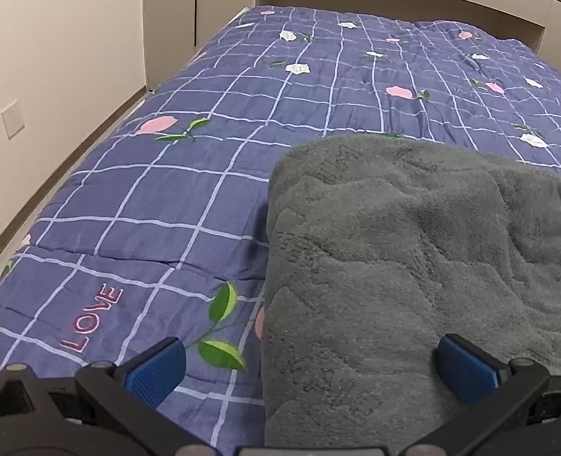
- What depth does the camera see the spot at pixel (x=549, y=2) at in inches?
- Around 48.6 inches.
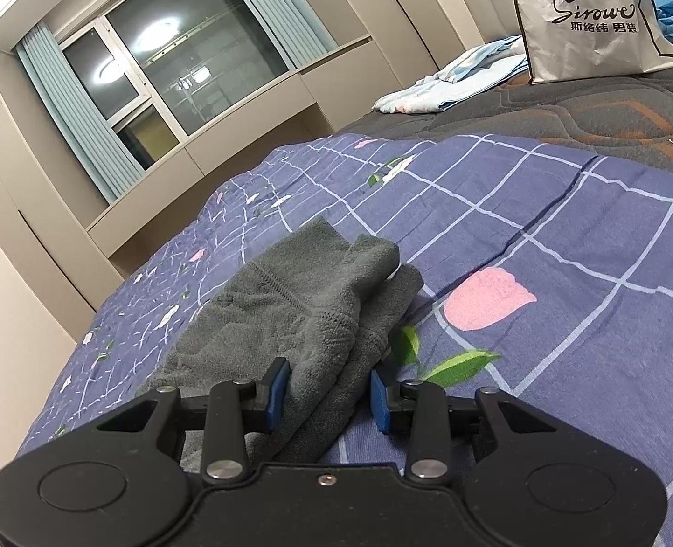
- What depth does the camera see the spot at pixel (x=70, y=170) at in inches?
- Around 60.5 inches.
